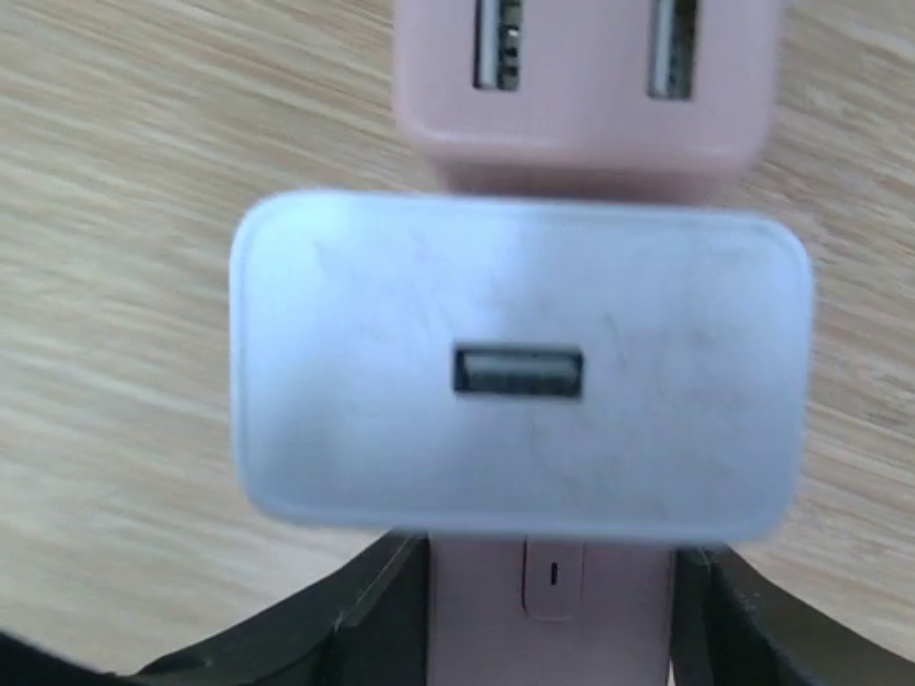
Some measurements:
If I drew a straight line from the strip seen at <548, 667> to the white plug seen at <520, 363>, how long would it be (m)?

roughly 0.070 m

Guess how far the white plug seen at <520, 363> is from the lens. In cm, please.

Close to 7.2 cm.

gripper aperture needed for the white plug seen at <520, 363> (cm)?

About 3.3 cm across.

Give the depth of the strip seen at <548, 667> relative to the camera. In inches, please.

5.0 in.

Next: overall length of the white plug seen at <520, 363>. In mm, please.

That's around 56 mm.

